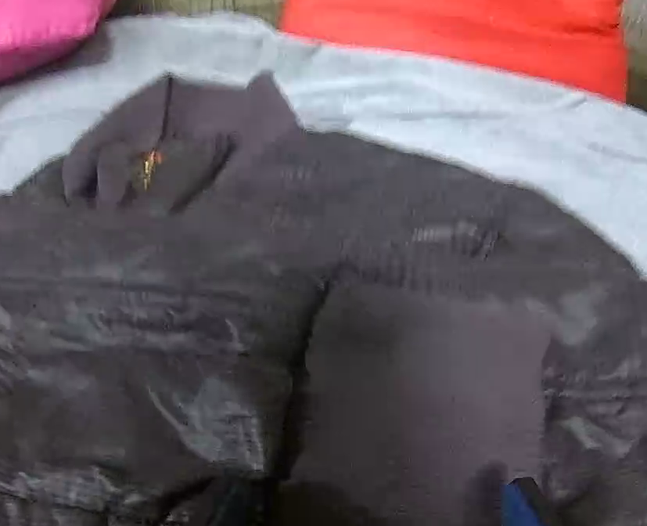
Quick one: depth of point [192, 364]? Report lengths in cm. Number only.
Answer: 14.5
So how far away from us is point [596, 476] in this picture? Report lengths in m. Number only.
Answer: 0.112
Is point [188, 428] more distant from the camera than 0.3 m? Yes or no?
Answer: no
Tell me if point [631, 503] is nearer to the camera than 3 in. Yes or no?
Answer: no
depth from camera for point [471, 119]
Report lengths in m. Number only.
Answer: 0.348
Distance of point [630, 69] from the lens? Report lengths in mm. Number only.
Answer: 619
